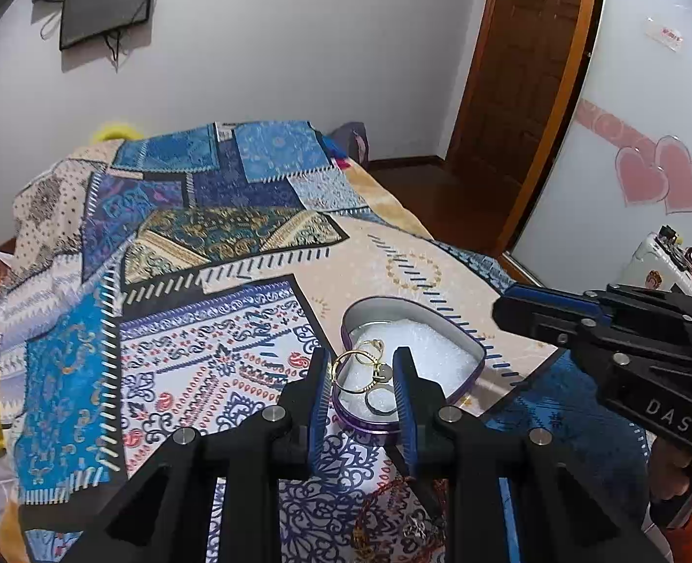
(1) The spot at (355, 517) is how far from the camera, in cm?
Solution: 13.2 cm
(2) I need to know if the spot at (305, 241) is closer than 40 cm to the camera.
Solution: Yes
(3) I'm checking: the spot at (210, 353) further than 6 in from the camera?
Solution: Yes
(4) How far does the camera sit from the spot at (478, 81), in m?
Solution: 1.534 m
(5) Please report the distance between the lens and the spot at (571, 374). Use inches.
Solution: 7.3 in
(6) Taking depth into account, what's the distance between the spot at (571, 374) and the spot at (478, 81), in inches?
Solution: 81.3 in
